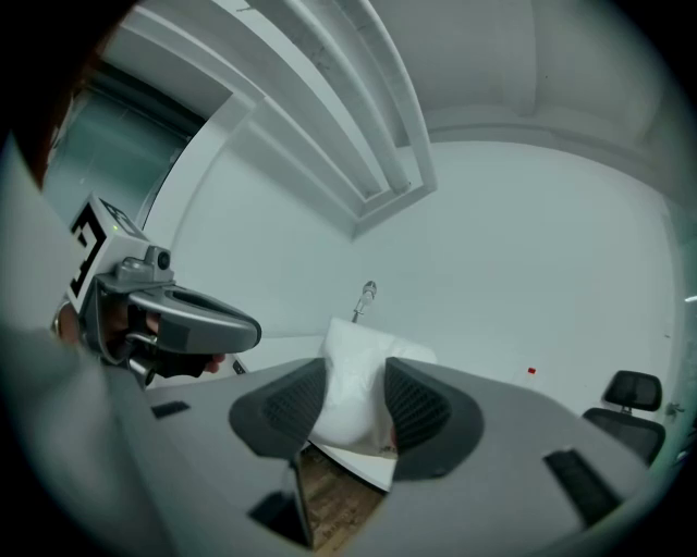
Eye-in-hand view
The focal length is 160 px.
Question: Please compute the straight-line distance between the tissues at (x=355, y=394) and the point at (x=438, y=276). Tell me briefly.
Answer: Roughly 33.0 inches in a straight line.

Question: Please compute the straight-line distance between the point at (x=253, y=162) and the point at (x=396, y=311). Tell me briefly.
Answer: Roughly 39.9 inches in a straight line.

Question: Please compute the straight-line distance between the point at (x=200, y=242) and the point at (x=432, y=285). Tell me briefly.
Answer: Roughly 41.5 inches in a straight line.

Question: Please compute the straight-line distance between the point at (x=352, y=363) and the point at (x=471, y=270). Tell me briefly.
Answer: Roughly 33.8 inches in a straight line.

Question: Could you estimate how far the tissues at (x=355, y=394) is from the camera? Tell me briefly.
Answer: Roughly 4.0 inches.

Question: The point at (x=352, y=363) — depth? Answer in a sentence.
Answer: The depth is 4.5 inches.

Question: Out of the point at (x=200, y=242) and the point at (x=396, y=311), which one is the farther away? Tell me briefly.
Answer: Farther: the point at (x=396, y=311)

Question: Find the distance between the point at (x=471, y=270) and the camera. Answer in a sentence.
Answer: Its depth is about 28.3 inches.

